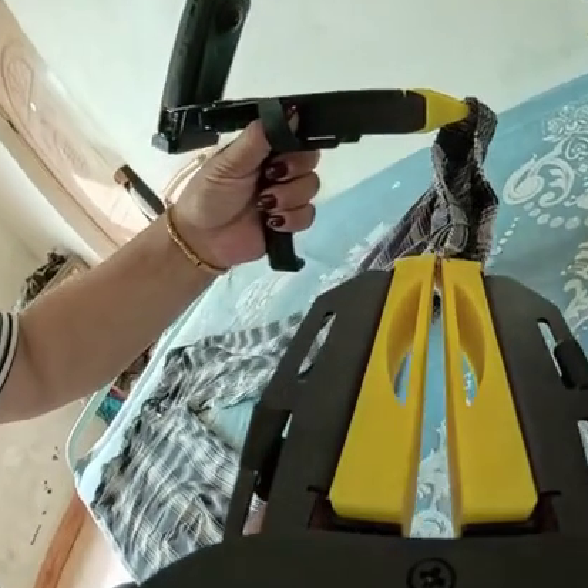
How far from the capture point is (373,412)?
0.074 m

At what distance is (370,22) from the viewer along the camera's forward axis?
2.433 feet

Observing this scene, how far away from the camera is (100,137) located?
1602 millimetres

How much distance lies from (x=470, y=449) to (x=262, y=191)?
0.727 feet

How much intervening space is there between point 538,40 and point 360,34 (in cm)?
39.1

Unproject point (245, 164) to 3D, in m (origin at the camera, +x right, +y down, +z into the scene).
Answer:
(-0.032, -0.076, 0.236)

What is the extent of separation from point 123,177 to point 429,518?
1803 millimetres

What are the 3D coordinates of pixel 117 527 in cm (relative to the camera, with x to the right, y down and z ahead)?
(-39.1, 46.0, 73.1)

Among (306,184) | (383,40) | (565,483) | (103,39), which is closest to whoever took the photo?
(565,483)

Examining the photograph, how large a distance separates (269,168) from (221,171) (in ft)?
0.100

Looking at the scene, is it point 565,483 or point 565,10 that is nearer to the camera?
point 565,483

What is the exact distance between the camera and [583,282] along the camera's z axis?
0.297 metres

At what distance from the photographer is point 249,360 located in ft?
2.457

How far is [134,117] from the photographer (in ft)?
4.543

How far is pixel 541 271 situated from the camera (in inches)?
13.80

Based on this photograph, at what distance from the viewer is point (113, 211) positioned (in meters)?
2.109

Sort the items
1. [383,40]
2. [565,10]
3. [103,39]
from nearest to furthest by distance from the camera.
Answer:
1. [565,10]
2. [383,40]
3. [103,39]

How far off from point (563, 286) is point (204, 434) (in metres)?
0.618

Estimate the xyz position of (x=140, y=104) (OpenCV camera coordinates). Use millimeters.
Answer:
(-579, -635, 1313)

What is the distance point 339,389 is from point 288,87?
105.6 cm

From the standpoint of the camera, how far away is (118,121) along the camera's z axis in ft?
4.756

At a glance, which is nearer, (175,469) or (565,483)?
(565,483)

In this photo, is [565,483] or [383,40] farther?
[383,40]
